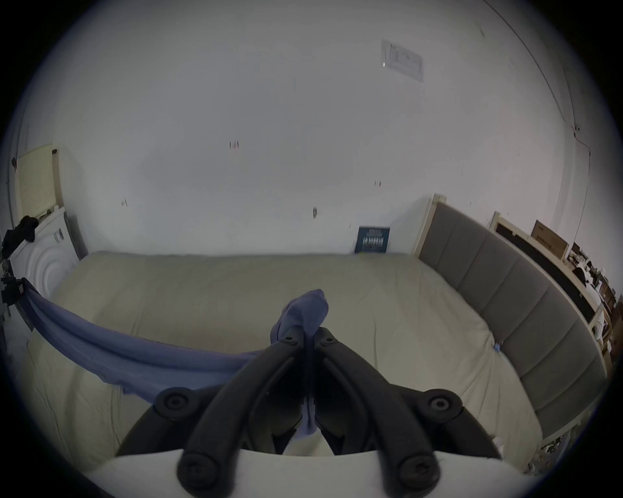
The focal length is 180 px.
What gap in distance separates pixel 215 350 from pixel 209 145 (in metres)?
0.698

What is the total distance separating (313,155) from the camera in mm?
658

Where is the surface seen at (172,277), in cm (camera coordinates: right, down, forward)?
(-53.5, 10.9, 57.3)

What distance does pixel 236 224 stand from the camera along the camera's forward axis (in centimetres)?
74.8

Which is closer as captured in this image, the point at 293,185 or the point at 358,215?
the point at 293,185

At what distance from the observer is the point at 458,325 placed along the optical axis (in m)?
0.453

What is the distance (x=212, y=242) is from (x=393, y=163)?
0.889 meters

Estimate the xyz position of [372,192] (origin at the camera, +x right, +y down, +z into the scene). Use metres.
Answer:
(0.271, -0.251, 0.765)

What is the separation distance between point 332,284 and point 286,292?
0.551 feet

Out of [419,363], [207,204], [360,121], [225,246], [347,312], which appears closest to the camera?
[419,363]

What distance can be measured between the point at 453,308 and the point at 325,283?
492 mm

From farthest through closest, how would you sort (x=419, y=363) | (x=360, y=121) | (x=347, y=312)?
1. (x=360, y=121)
2. (x=347, y=312)
3. (x=419, y=363)

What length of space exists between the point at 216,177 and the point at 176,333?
0.577 meters

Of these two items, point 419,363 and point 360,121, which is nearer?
point 419,363

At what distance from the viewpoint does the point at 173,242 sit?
73.1 centimetres

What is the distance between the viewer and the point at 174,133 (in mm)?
506

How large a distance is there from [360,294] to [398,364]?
10.80 inches

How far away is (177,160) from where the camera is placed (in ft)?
1.849

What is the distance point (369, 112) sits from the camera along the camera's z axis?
588 mm

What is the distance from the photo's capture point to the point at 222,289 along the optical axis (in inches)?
22.18

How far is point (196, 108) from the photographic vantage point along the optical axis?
0.480m

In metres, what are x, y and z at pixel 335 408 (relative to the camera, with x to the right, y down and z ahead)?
(0.011, 0.076, 0.066)

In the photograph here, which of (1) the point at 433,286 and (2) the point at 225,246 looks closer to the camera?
(1) the point at 433,286
